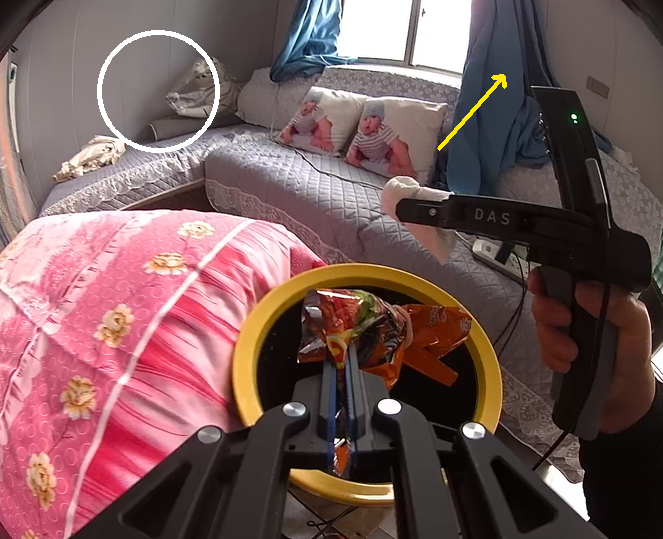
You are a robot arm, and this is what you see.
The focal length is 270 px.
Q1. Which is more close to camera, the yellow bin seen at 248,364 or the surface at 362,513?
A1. The yellow bin seen at 248,364 is closer to the camera.

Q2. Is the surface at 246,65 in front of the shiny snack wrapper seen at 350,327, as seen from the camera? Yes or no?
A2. No.

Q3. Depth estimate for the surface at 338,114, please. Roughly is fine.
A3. 113 cm from the camera.

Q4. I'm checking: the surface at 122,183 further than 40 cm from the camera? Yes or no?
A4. Yes.

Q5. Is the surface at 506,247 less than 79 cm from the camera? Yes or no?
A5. Yes.

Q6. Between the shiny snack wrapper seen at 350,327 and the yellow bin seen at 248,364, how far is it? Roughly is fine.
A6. They're about 15 cm apart.

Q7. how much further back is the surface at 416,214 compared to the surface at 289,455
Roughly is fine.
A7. The surface at 416,214 sits 13 cm further back.

